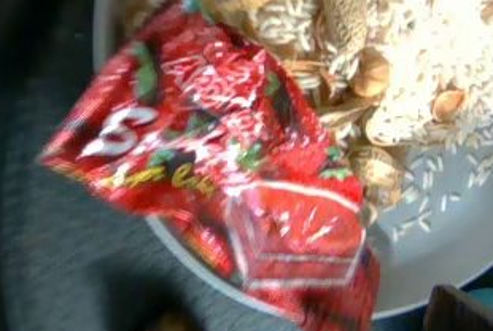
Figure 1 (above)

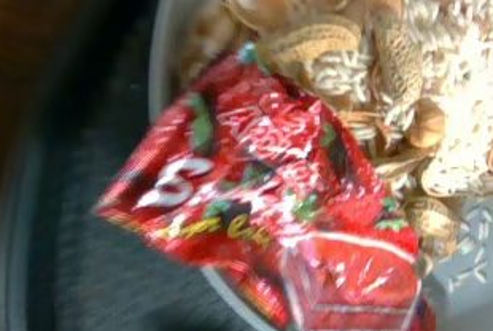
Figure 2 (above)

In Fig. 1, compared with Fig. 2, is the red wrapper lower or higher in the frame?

higher

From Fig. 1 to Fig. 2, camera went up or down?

up

